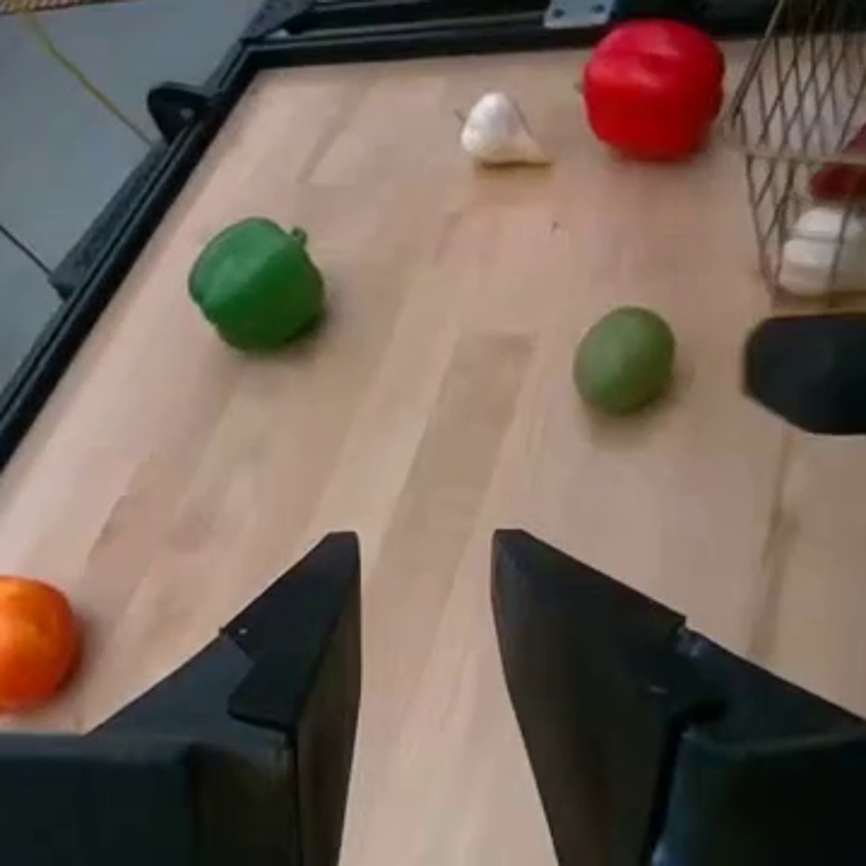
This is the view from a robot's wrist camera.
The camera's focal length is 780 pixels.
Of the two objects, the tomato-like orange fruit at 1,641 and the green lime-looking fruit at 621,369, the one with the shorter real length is the green lime-looking fruit.
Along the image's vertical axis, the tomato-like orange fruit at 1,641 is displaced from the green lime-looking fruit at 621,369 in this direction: down.
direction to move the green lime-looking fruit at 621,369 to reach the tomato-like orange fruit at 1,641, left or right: left
